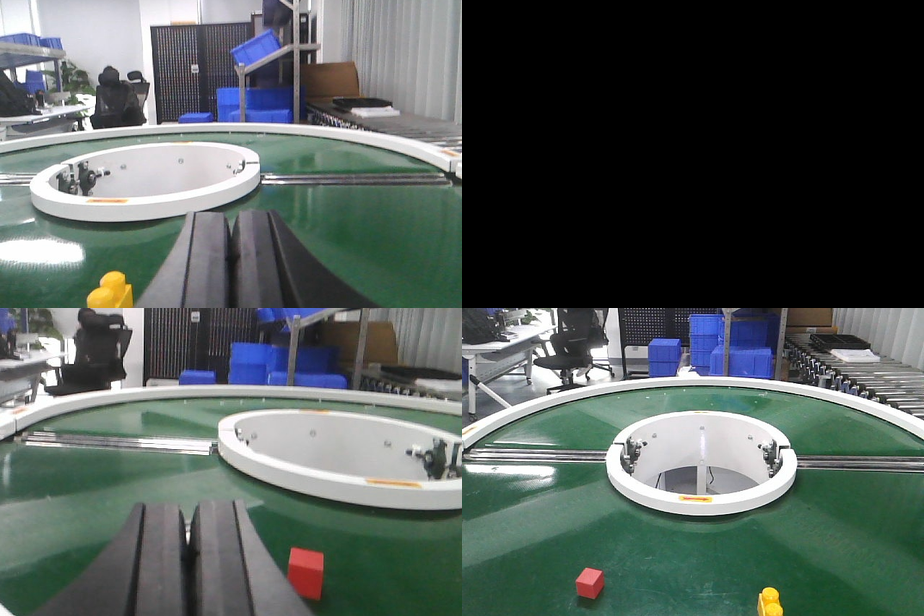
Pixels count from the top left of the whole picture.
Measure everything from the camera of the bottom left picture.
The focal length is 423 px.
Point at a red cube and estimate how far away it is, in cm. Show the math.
Position in the image: (306, 572)
Edge pixels: (288, 571), (322, 575)
Apparent size = sqrt((322 - 288)^2 + (575 - 571)^2) = 34 px
True size: about 3.4 cm
Depth = focal length * true size / apparent size = 423 * 3.4 / 34 = 42.3 cm
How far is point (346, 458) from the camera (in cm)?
121.8
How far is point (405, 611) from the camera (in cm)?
42.4
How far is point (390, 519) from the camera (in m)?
0.631
